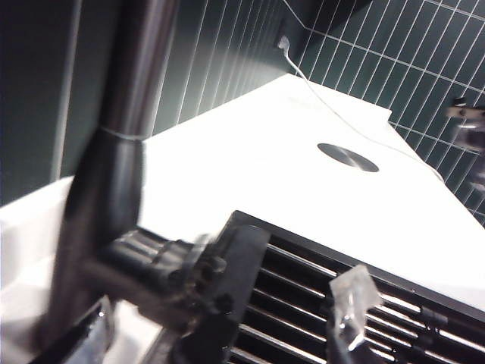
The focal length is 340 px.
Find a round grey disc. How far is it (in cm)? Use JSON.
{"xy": [347, 157], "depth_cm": 88.3}
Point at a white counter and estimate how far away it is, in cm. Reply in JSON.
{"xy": [303, 183], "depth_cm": 61.1}
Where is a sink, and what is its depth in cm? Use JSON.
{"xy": [319, 303], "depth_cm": 40.4}
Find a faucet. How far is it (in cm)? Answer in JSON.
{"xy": [124, 151], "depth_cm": 16.3}
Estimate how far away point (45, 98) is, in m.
0.22
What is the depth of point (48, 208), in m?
0.25
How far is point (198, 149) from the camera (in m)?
0.59
